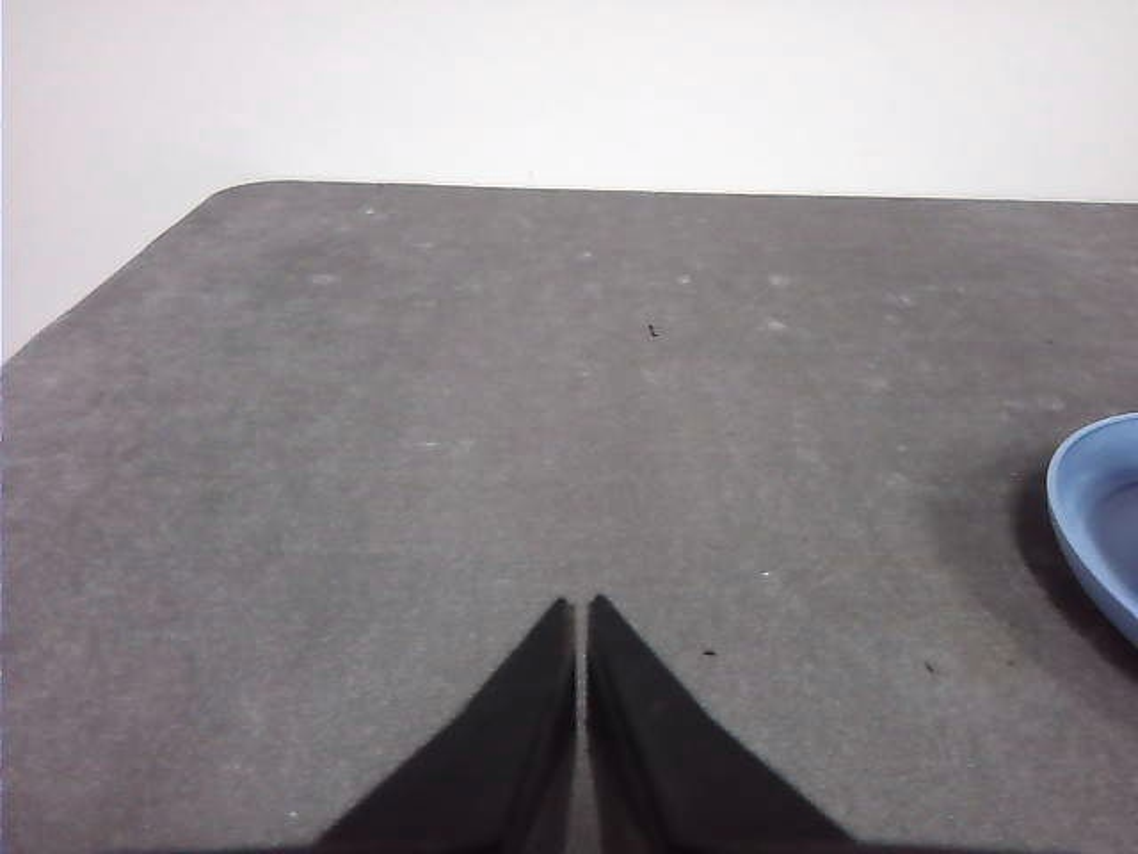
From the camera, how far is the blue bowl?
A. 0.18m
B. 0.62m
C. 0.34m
C
